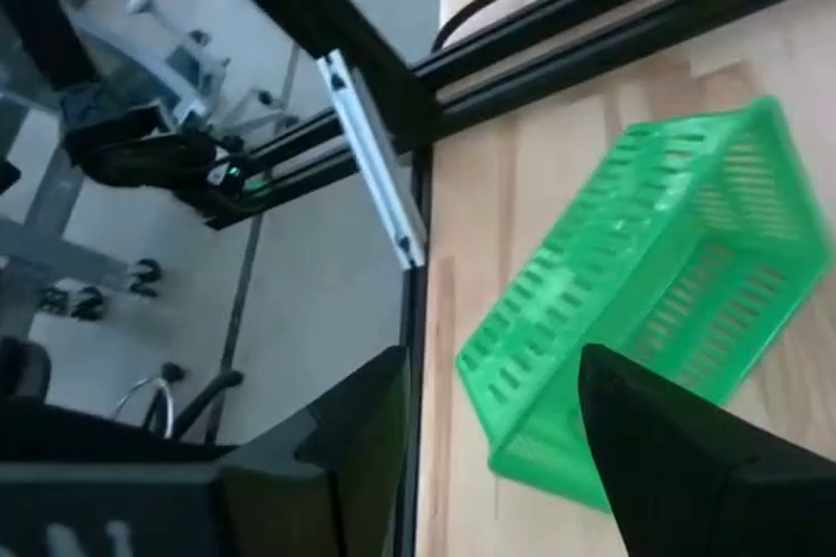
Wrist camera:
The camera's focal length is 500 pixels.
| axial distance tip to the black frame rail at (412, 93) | 29 cm. |
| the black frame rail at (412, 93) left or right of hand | Left. |
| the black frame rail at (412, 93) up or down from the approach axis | Up. |
